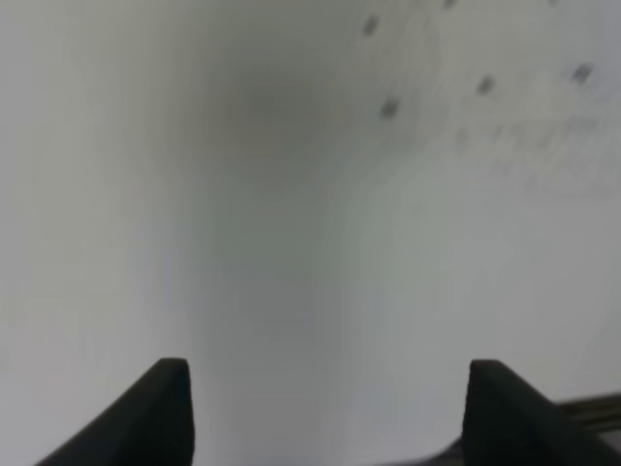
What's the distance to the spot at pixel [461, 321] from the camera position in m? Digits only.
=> 0.390
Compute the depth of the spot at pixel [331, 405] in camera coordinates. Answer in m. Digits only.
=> 0.378
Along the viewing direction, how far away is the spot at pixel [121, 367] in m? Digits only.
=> 0.349
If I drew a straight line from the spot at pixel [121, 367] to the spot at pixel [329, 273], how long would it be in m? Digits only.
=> 0.135
